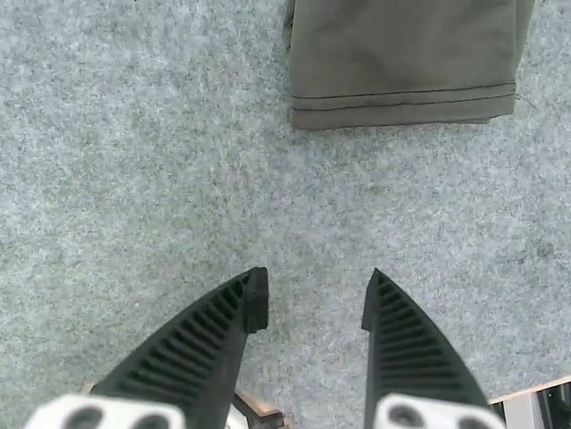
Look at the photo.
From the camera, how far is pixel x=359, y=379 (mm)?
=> 278 mm
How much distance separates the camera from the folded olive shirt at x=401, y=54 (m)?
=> 0.238 m
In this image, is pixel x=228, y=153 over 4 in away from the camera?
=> yes
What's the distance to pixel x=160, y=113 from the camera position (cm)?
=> 24.1 cm
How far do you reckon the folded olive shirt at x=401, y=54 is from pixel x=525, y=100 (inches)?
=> 4.0 in
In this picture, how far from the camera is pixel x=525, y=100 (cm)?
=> 27.3 cm
